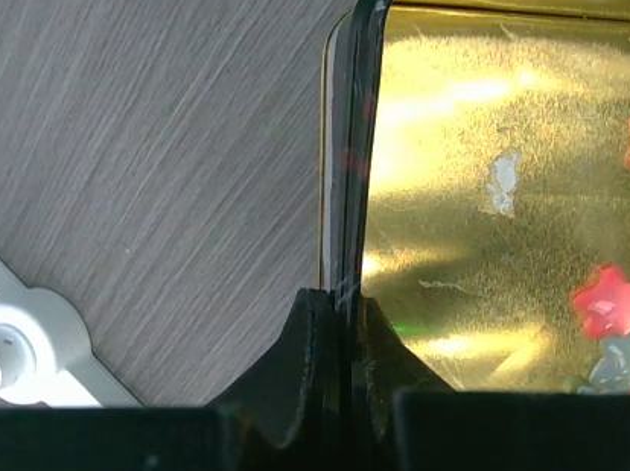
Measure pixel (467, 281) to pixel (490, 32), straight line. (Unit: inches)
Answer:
2.8
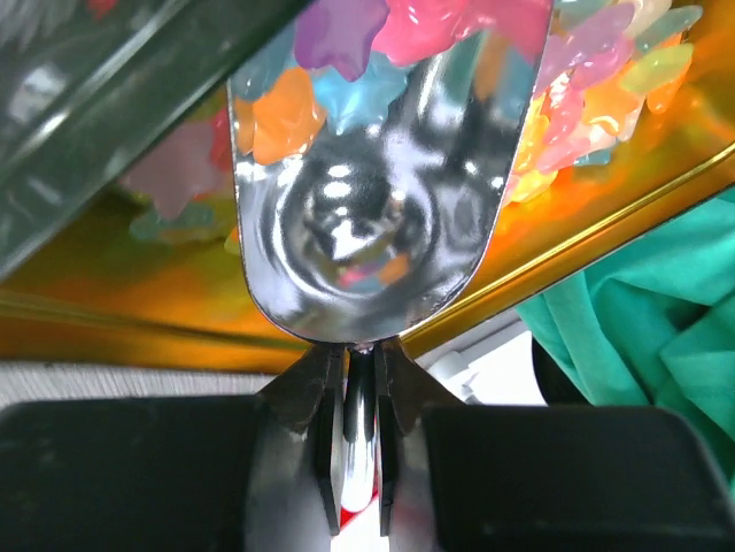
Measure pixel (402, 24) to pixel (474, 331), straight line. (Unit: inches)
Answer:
16.7
